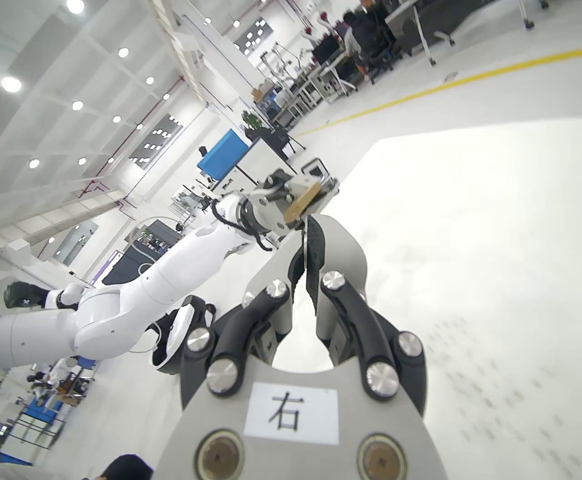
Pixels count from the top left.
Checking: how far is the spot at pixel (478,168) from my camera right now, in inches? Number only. 13
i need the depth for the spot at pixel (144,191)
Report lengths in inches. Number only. 222
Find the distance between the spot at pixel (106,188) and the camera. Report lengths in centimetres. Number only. 543
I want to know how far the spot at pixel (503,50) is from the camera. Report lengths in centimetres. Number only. 162
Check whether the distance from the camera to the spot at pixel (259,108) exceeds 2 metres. Yes
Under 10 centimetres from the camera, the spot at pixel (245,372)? Yes
